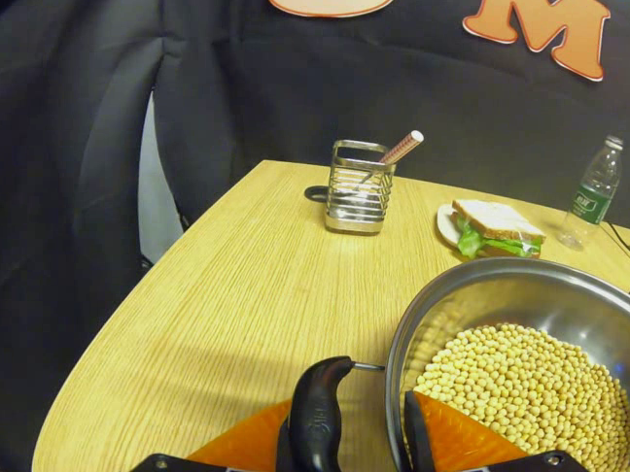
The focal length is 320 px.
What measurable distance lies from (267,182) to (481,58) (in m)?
0.529

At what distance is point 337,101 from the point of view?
0.619m

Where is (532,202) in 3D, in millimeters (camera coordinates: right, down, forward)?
(529, -104, 625)

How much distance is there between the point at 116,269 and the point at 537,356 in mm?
743

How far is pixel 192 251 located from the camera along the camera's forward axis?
0.308 metres

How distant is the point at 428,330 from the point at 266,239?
0.221 m

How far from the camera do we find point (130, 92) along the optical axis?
491mm

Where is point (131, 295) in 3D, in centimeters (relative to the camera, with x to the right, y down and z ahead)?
(-16.5, 5.6, 23.7)

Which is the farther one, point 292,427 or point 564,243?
point 564,243

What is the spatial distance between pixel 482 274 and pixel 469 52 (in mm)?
585

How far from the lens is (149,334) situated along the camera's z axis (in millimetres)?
204

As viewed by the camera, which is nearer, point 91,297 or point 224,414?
point 224,414

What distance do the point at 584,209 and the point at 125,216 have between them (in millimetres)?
878

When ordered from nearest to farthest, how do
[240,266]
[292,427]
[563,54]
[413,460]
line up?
[413,460] < [292,427] < [240,266] < [563,54]

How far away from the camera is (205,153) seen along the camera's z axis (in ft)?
2.361

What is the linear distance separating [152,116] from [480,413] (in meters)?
0.790

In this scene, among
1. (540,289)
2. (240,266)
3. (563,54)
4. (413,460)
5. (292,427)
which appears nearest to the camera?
(413,460)

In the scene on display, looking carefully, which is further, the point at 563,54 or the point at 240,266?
the point at 563,54

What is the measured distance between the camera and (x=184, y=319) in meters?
0.226

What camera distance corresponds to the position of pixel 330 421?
0.324 feet

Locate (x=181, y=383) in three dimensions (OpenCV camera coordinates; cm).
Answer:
(-9.3, 10.8, 17.2)

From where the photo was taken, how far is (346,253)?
341 millimetres

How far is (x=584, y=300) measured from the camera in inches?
7.43
